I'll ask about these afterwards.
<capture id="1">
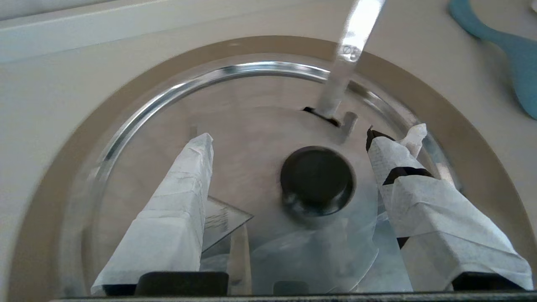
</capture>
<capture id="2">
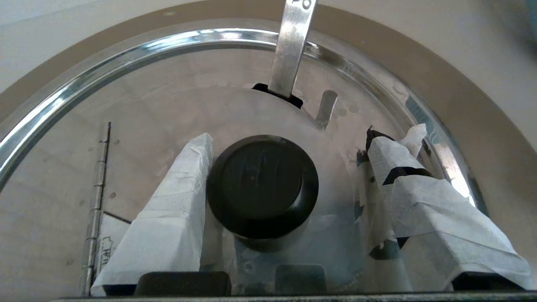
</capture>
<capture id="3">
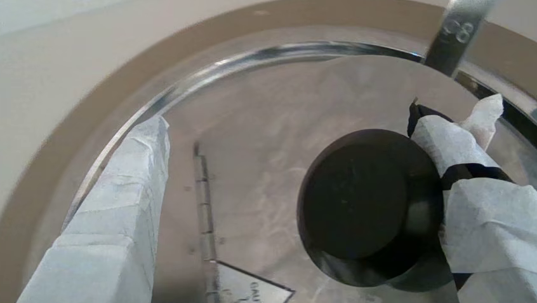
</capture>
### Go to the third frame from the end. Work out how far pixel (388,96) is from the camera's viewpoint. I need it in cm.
20.7 cm

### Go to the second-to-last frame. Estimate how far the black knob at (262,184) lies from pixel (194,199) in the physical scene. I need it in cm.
3.0 cm

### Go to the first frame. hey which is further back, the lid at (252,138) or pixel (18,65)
pixel (18,65)

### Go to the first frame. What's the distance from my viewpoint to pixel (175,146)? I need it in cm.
19.7 cm

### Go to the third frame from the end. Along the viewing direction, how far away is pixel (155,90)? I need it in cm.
21.2 cm

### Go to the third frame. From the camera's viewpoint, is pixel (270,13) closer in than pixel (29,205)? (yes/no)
no

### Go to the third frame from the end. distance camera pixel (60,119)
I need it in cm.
21.4 cm

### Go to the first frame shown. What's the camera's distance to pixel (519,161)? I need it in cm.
18.5 cm

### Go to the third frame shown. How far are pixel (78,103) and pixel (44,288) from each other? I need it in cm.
15.8 cm

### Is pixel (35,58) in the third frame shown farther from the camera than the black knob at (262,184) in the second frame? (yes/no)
yes

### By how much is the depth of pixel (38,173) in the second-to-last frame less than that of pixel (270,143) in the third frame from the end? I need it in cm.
5.4 cm

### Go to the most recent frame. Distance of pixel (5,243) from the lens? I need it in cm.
17.4 cm

